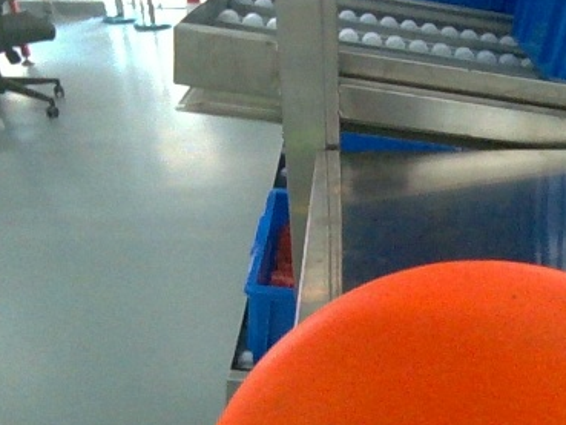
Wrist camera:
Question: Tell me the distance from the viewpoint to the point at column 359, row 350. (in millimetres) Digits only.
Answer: 72

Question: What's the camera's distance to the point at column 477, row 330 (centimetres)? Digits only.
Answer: 7.0

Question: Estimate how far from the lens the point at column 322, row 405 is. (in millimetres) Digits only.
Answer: 69

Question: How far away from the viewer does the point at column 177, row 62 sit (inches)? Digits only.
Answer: 29.3

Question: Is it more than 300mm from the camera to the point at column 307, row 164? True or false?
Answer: true

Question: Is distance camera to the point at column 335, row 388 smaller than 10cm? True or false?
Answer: true

